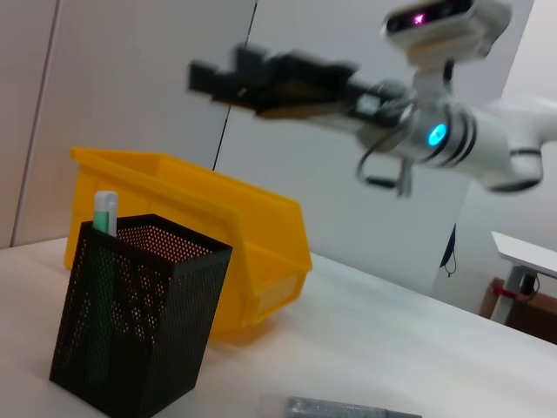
Query: Which of these two is further from the camera: the point at (77, 128), the point at (324, 138)? Answer in a sentence.
Result: Comparing how far the point at (77, 128) and the point at (324, 138) are from the camera, the farther is the point at (324, 138).
Query: Would you say the point at (267, 285) or the point at (531, 39) is farther from the camera? Answer in a sentence.
Result: When the point at (267, 285) and the point at (531, 39) are compared by camera distance, the farther is the point at (531, 39).
Query: does the camera sit more than 40 inches from the point at (213, 185)
Result: no
Query: Which one is more distant from the lens: the point at (410, 366) or the point at (518, 320)? Answer in a sentence.
Result: From the camera's viewpoint, the farther of the point at (410, 366) and the point at (518, 320) is the point at (518, 320).
Query: What's the 3D distance the point at (77, 128) to the point at (213, 185)? Round it. Answer in a sentence.
Result: The Euclidean distance from the point at (77, 128) to the point at (213, 185) measures 6 inches.
Query: Work out how far the point at (324, 138) is from the point at (531, 39). Round it. Answer in a sentence.
Result: The straight-line distance between the point at (324, 138) and the point at (531, 39) is 81 inches.
